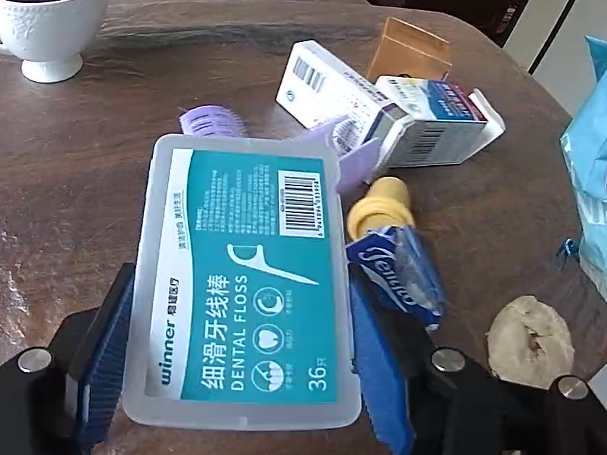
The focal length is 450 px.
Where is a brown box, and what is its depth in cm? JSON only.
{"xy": [413, 49], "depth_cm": 30.0}
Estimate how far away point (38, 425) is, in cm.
6.0
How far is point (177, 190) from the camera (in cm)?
11.5
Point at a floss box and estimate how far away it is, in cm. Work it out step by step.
Pixel: (243, 277)
Opposite edges: (134, 277), (348, 289)
Size in pixels = sqrt((348 - 134)^2 + (289 - 277)^2) = 214 px
Real size ≈ 5.1 cm
Depth = focal length * real size / size in pixels = 450 * 5.1 / 214 = 10.7 cm
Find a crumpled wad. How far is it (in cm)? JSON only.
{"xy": [529, 337], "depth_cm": 18.7}
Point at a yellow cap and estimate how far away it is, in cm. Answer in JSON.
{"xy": [377, 208], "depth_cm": 22.3}
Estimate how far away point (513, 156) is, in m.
0.335
